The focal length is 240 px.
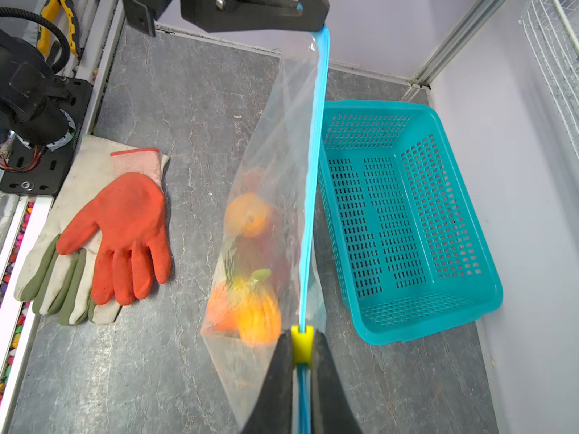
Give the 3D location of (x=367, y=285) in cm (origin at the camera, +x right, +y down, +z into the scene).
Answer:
(14.1, 11.4, 43.6)

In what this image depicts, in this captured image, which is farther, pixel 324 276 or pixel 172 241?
pixel 324 276

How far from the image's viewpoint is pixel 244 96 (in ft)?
1.627

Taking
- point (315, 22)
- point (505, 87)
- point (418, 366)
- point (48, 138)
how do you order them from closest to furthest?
point (315, 22) → point (48, 138) → point (418, 366) → point (505, 87)

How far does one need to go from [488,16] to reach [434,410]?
0.735 m

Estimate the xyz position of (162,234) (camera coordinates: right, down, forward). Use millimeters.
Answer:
(-192, 25, 379)

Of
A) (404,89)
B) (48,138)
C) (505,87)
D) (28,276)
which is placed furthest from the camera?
(404,89)

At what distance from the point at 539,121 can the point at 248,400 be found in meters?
0.629

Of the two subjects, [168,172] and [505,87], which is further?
[505,87]

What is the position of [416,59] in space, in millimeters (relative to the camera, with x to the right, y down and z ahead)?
(334, -388, 616)

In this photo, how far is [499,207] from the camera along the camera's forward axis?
0.469 meters

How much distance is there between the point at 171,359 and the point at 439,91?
0.797 metres

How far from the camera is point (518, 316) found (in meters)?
0.429

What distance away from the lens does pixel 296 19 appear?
0.500ft

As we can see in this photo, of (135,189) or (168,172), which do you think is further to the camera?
(168,172)

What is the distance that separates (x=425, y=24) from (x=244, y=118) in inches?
18.26

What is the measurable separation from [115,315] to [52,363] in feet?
0.261

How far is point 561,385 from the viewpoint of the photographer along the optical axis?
0.370 m

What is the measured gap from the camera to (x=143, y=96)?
449 mm

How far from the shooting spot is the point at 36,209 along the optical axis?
14.62 inches

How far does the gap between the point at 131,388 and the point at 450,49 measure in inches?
34.45

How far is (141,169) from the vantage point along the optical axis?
15.60 inches

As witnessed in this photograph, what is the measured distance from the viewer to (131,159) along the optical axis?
1.304 feet
